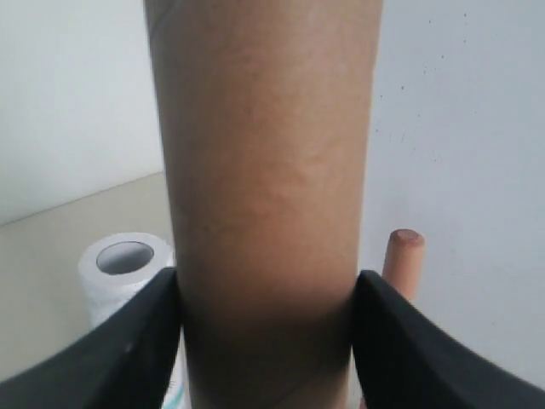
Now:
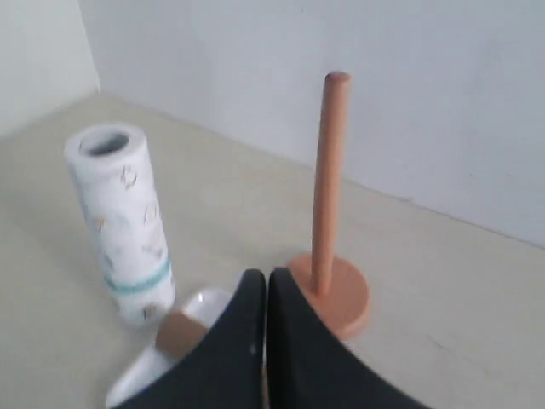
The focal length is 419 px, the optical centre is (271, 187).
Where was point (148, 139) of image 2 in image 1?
hidden
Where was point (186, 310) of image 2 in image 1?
out of view
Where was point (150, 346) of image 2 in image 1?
out of view
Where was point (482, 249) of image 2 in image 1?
out of view
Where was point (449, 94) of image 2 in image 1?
out of view
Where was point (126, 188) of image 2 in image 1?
hidden
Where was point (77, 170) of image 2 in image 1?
[86, 286]
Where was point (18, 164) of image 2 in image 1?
[72, 230]
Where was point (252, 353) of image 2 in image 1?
on the gripper
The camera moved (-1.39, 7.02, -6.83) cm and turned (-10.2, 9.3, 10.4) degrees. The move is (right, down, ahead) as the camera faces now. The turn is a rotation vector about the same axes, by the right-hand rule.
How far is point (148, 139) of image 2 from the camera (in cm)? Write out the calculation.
In image 1: hidden, so can't triangulate
Estimated depth: about 91.0 cm
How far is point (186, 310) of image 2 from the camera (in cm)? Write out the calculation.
In image 1: out of view, so can't triangulate
Estimated depth: about 55.4 cm
